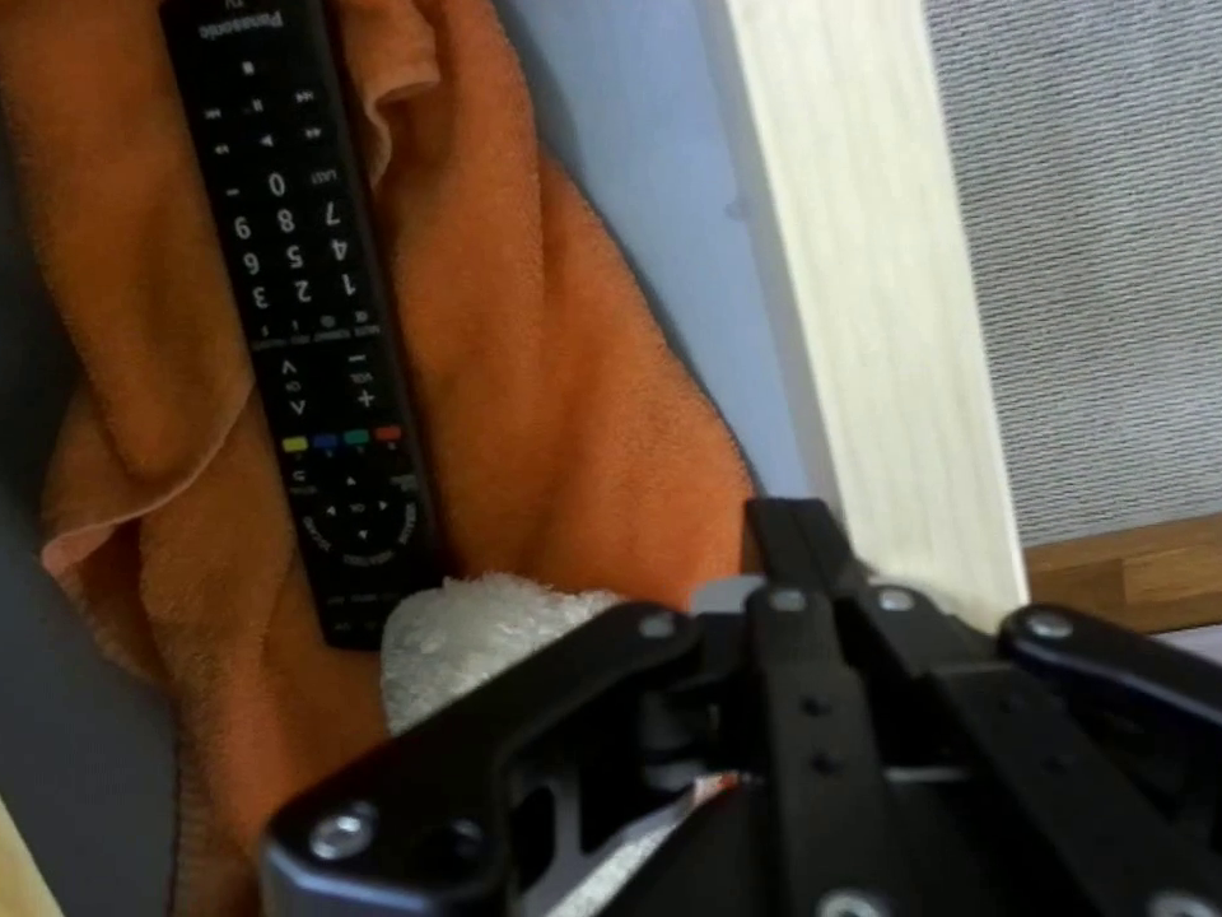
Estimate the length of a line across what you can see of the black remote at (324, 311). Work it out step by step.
Real size ~ 4.9 cm
Edge pixels: (243, 333), (390, 294)
Size in the image = sqrt((390 - 243)**2 + (333 - 294)**2) = 152 px
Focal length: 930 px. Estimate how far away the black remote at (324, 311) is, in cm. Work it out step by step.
Distance = focal length * real size / size in the image = 930 * 4.9 / 152 = 30.0 cm
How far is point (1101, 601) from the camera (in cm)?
92.8
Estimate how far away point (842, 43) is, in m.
0.12
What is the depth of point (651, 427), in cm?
30.6
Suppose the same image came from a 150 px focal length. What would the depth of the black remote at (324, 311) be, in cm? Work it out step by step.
Distance = focal length * real size / size in the image = 150 * 4.9 / 152 = 4.8 cm
